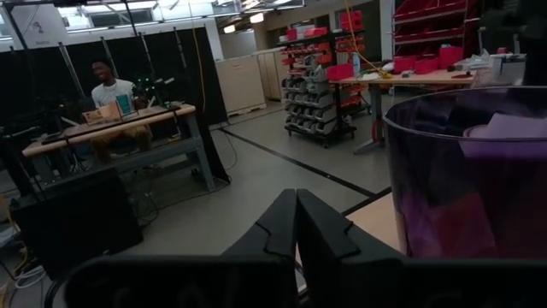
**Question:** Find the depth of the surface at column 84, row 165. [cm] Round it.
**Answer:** It's roughly 239 centimeters from the lens.

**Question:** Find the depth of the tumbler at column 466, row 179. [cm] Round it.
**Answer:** It's roughly 10 centimeters from the lens.

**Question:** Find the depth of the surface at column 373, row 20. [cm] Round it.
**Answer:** It's roughly 419 centimeters from the lens.

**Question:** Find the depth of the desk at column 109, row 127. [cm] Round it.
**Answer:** It's roughly 215 centimeters from the lens.

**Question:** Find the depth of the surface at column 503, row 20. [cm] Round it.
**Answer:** It's roughly 36 centimeters from the lens.

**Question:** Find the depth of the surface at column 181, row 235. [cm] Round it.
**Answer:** It's roughly 194 centimeters from the lens.

